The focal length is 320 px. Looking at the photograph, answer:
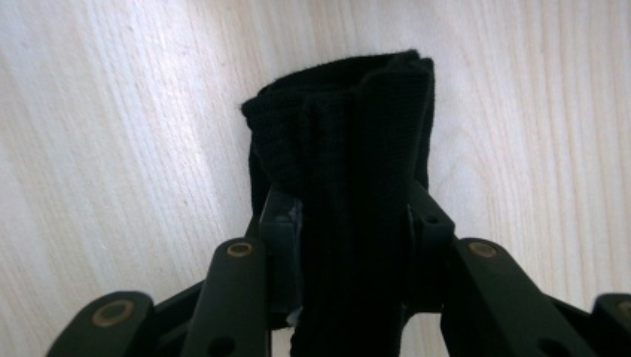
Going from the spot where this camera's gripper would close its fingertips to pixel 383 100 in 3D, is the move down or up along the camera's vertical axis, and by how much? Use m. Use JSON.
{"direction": "up", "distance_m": 0.024}

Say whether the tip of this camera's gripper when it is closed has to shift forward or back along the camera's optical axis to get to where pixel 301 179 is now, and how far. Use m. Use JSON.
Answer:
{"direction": "back", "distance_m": 0.029}

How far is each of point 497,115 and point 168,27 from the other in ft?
0.425

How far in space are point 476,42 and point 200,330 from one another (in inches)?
5.31

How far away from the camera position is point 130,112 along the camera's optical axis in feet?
0.373

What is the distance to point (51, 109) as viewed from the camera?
0.110 metres

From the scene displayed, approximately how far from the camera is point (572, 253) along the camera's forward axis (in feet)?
0.485

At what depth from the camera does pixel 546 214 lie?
0.142 metres

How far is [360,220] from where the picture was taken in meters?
0.079

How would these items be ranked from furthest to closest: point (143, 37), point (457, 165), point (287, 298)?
point (457, 165) > point (143, 37) > point (287, 298)

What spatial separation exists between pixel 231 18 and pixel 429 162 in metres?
0.093

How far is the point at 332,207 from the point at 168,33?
85 millimetres

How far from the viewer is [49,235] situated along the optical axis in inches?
4.62

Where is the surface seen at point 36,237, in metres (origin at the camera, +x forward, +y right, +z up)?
(0.117, -0.101, -0.022)

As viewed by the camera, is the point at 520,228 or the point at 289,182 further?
the point at 520,228

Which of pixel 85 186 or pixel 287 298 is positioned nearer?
pixel 287 298

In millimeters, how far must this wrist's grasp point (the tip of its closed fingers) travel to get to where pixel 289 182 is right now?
32

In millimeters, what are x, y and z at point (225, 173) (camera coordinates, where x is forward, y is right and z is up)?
(122, -34, 2)

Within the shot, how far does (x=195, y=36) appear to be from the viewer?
0.112 m

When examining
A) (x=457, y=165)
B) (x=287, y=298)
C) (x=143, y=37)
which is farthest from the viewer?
(x=457, y=165)

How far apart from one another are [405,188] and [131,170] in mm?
97

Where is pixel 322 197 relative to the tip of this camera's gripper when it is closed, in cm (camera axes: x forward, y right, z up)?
(-3.2, -0.7, 0.2)

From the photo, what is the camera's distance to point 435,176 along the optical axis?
0.133m

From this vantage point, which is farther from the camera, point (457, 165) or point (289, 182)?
point (457, 165)

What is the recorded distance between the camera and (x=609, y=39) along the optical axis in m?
0.132

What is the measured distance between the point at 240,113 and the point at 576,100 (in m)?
0.139

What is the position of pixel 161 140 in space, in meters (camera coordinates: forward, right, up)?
(0.117, -0.056, 0.014)
